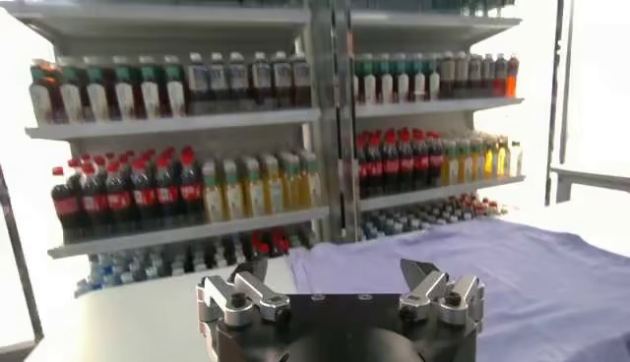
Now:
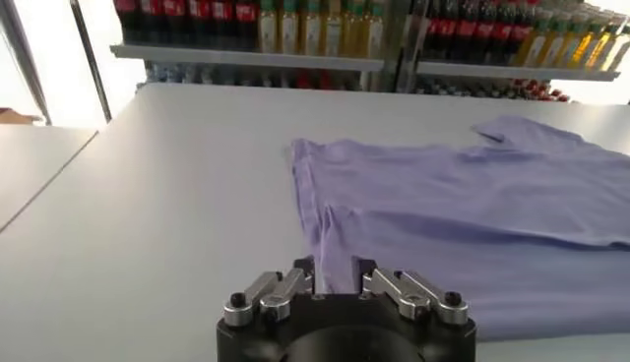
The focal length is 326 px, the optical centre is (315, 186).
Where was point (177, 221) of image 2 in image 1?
out of view
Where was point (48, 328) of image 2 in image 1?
out of view
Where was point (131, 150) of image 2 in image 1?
out of view
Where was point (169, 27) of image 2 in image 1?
[114, 219]
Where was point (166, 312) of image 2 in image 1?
out of view
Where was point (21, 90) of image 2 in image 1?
out of view
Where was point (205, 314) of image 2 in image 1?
out of view
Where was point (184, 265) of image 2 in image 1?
out of view
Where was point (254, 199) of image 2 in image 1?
out of view
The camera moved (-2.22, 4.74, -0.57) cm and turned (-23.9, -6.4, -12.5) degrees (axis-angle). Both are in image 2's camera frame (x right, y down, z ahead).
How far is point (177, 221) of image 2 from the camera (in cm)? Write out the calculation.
In image 1: out of view, so can't triangulate
Depth by eye ≈ 31.3 cm
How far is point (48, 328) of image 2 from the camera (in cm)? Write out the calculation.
In image 1: out of view, so can't triangulate
Depth by eye ≈ 21.9 cm
